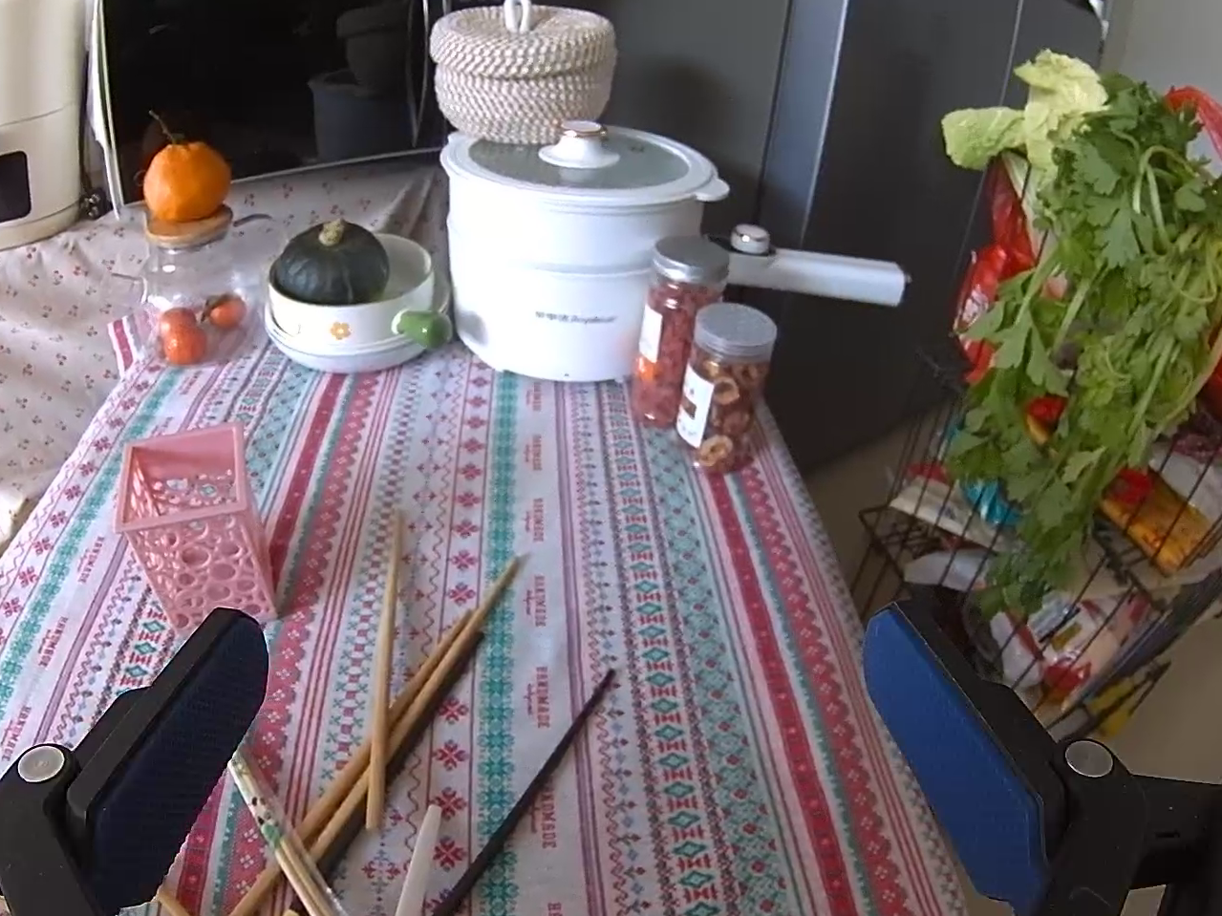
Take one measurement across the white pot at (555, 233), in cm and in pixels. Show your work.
Physical size ~ 21.9 cm
Edge pixels: (581, 125), (599, 379)
Size in the image = sqrt((599 - 581)**2 + (379 - 125)**2) = 255 px
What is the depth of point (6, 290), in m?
0.595
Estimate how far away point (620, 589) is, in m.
0.442
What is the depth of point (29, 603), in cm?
35.9
